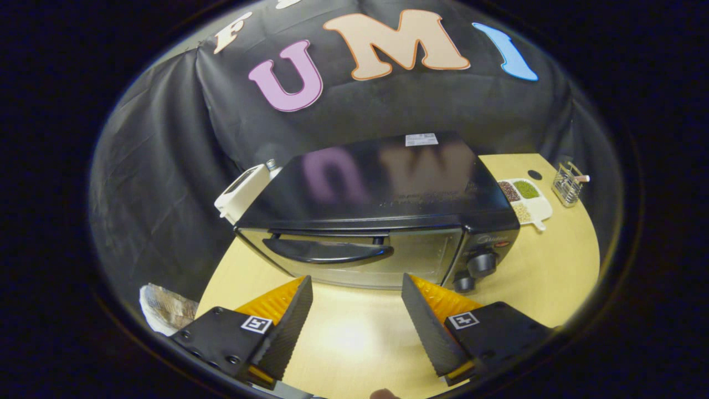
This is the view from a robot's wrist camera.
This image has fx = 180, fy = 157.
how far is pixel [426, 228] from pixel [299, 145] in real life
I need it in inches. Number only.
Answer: 26.8
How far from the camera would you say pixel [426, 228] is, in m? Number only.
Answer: 0.130
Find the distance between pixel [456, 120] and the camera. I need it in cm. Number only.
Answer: 43.7
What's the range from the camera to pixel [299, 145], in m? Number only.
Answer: 0.668
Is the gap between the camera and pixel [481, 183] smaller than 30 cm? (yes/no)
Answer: yes
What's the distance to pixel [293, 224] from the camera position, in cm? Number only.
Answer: 17.5
